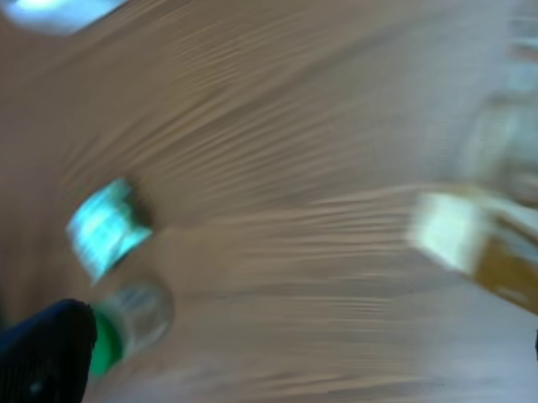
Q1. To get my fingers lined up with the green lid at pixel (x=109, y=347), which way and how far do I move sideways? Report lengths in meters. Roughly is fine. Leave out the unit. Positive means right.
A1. -0.21

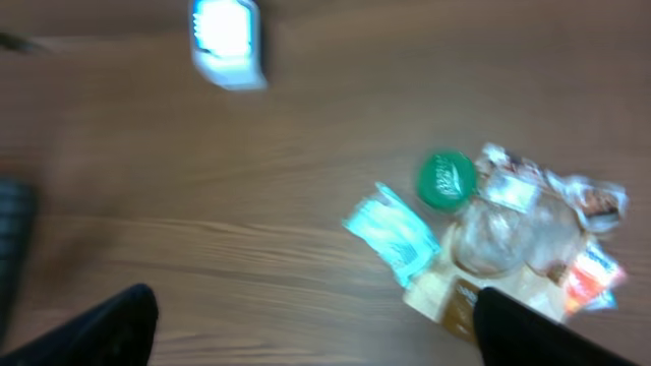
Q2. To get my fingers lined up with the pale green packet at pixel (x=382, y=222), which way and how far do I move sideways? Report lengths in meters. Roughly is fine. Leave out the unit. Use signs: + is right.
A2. 0.07

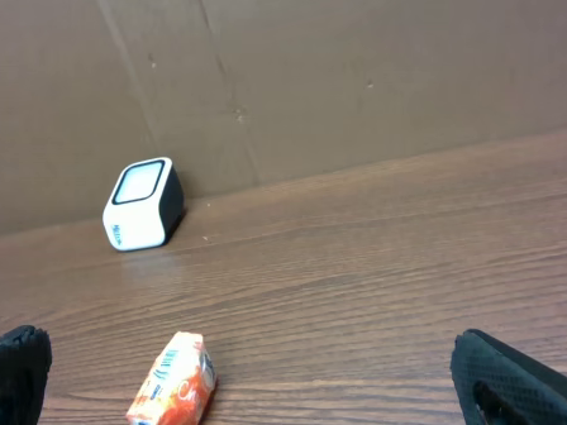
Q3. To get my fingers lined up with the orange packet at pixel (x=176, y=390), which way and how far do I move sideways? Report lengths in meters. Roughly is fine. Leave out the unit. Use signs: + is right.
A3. -0.06

